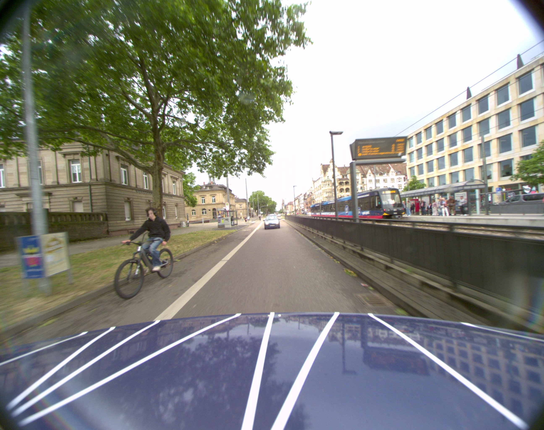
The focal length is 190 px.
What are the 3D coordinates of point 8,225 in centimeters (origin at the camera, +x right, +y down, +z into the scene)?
(-1583, 51, 1144)

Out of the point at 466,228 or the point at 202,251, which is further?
the point at 466,228

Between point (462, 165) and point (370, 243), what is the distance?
45792mm

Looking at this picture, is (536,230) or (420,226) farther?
(420,226)

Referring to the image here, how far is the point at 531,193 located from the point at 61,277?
1828 inches

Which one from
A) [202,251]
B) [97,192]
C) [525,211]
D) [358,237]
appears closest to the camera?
[358,237]

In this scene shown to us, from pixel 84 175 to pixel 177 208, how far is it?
45.9 ft

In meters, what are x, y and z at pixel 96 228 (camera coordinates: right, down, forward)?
(-15.54, 0.98, 16.75)

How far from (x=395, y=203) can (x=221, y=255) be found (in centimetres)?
1756

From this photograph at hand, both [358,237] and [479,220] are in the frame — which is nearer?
[358,237]

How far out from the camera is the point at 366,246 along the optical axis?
524cm

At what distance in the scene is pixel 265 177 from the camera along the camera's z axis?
15.8 metres

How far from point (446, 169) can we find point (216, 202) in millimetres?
58072

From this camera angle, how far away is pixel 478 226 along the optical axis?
12.4 m

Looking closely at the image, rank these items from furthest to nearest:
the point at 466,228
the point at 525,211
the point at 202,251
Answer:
the point at 525,211
the point at 466,228
the point at 202,251

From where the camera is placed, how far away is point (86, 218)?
634 inches

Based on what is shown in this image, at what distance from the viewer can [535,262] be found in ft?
12.7

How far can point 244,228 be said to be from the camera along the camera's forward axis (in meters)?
25.1

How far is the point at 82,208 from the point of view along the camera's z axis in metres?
18.0

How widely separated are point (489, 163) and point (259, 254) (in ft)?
145

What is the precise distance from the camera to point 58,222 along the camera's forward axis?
1400 cm

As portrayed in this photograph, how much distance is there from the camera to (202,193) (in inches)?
2399

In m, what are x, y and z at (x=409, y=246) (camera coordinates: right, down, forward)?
(2.51, 0.54, 3.50)
